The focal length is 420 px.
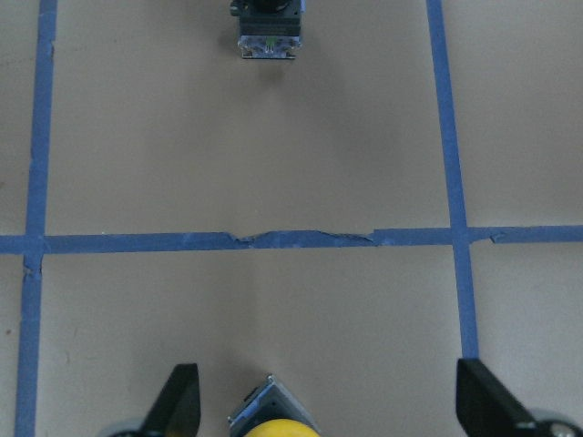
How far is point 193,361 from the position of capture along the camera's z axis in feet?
0.741

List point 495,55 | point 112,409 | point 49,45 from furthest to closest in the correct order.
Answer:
point 495,55 > point 49,45 > point 112,409

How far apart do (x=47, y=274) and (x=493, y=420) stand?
21.8cm

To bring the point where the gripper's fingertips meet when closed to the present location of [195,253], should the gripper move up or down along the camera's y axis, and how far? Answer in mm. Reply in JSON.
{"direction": "up", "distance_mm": 38}

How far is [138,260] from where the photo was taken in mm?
231

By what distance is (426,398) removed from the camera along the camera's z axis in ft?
0.764

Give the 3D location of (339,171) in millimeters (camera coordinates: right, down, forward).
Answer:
(27, -27, 247)

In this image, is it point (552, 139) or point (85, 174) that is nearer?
point (85, 174)

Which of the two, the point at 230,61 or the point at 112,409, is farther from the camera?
the point at 230,61

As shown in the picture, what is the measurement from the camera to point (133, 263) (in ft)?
0.757

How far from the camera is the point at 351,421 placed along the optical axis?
228 mm

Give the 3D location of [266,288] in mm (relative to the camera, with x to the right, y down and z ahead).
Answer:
(-15, 39, 234)

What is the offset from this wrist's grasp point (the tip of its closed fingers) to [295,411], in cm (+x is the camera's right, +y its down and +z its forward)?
(-1.1, 4.3, 6.2)

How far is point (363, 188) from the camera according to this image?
24.7 centimetres

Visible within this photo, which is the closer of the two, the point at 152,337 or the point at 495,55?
the point at 152,337

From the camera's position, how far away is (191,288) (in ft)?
0.759

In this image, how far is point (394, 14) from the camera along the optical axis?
0.866 ft

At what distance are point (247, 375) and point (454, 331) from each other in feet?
0.387

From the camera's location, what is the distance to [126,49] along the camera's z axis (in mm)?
247

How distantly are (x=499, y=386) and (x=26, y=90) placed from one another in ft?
0.886

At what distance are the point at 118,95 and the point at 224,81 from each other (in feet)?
0.200

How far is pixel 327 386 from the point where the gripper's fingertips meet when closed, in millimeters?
78

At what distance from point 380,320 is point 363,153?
0.318ft

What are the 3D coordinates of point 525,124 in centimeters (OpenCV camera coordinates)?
(14.3, -5.8, 26.1)

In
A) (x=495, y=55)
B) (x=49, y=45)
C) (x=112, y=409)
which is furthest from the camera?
(x=495, y=55)

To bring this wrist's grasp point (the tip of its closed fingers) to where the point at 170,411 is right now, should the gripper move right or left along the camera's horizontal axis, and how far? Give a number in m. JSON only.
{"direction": "left", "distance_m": 0.045}

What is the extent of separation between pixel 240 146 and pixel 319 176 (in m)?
0.049
